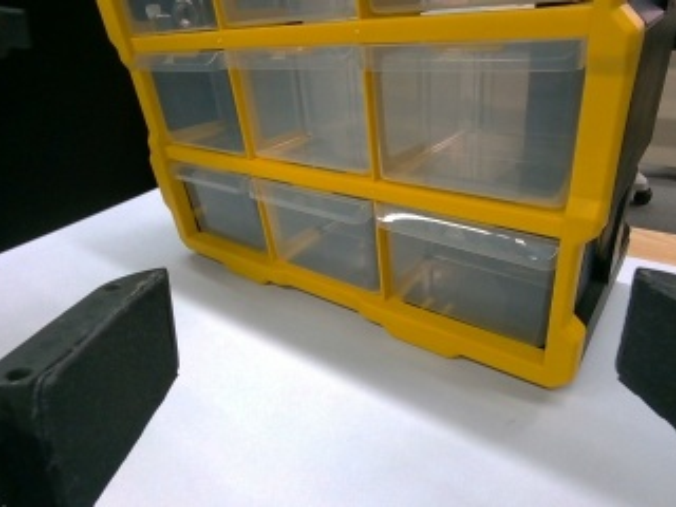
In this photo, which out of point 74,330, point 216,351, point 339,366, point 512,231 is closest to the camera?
point 74,330

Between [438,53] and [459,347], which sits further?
[459,347]

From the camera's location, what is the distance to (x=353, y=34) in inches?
9.95

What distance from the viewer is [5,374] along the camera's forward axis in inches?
2.43

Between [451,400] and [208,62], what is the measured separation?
28.9 centimetres

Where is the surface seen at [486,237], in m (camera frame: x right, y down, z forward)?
(0.084, -0.009, 0.256)

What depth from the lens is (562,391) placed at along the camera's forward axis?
278 mm

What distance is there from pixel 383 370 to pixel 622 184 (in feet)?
0.60

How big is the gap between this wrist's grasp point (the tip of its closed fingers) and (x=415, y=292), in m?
0.22

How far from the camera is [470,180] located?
25.4cm

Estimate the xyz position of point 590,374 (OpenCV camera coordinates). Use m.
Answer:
(0.161, 0.077, 0.286)

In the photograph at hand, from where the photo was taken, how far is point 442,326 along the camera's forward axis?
310mm

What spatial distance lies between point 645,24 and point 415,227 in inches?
5.97

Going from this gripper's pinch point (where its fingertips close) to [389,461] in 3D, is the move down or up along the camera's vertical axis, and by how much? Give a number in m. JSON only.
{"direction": "down", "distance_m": 0.109}

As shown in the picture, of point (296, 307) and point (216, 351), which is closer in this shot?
point (216, 351)

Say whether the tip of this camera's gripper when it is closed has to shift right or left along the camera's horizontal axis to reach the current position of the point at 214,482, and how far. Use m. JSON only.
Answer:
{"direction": "left", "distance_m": 0.081}

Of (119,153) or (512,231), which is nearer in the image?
(512,231)

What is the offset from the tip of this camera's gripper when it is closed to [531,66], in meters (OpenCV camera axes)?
(0.072, -0.089, 0.086)

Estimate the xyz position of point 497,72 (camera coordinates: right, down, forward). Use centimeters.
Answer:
(7.7, -8.8, 21.9)

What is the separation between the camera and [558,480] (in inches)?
9.08

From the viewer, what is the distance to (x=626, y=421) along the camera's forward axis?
25.4 cm

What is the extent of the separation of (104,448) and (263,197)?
30.6cm

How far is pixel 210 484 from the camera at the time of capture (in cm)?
25.6

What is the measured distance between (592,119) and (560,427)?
0.17 m

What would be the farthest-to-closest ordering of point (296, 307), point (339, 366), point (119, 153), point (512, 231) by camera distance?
point (119, 153)
point (296, 307)
point (339, 366)
point (512, 231)

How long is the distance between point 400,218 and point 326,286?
0.357ft

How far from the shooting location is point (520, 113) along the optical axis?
22.0 cm
